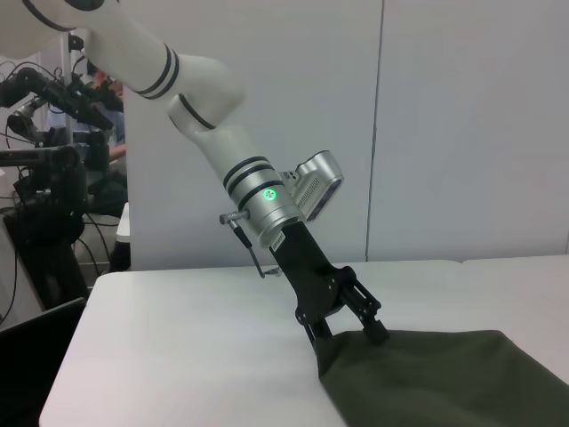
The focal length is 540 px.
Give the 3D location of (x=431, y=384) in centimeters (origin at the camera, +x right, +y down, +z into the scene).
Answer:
(13.7, 16.4, 52.5)

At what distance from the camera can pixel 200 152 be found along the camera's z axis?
2.881ft

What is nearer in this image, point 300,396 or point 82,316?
point 300,396

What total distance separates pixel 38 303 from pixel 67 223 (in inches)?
13.35

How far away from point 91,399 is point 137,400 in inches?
1.68

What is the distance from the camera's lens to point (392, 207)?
3.119ft

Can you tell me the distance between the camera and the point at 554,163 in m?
0.966

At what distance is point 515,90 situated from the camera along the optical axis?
91.6 cm

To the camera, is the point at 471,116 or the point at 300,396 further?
the point at 471,116

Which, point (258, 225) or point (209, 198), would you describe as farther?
point (209, 198)

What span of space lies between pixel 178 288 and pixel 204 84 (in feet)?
1.106

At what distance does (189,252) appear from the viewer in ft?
3.017

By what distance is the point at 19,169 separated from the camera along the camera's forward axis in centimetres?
164.7

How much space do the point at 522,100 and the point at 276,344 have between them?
0.615 metres

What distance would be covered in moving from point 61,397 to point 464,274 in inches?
24.67

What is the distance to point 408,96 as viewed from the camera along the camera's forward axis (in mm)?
894

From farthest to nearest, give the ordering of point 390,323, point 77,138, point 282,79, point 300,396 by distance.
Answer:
point 77,138, point 282,79, point 390,323, point 300,396

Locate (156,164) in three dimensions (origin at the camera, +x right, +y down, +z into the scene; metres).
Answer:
(-0.217, -0.082, 0.874)

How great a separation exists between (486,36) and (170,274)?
638 millimetres

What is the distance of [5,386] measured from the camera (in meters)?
0.694

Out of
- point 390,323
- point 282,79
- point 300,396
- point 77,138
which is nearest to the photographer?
point 300,396

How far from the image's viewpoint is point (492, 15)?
2.861 ft

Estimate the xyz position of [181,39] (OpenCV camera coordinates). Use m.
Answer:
(-0.163, -0.265, 0.818)
